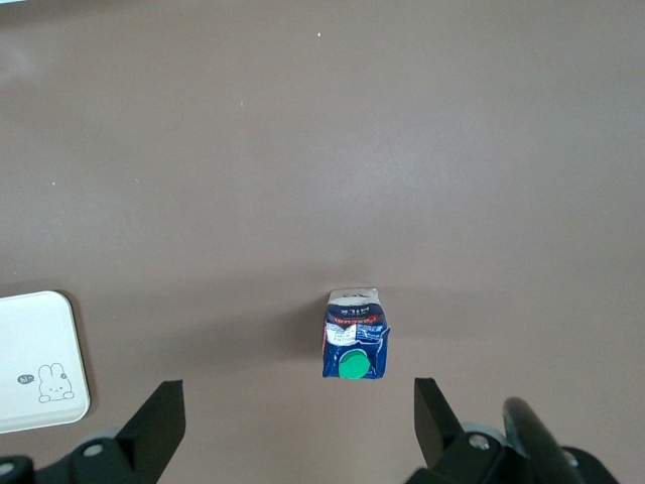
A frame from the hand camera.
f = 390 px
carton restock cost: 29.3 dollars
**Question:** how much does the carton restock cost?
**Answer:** the carton restock costs 29.3 dollars.

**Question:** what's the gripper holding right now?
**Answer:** it isn't holding anything, the jaws are open and empty.

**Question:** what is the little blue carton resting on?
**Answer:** the little blue carton is on a plain greyish-brown surface.

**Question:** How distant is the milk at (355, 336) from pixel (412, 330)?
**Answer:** 223 mm

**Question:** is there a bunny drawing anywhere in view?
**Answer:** yes, there is

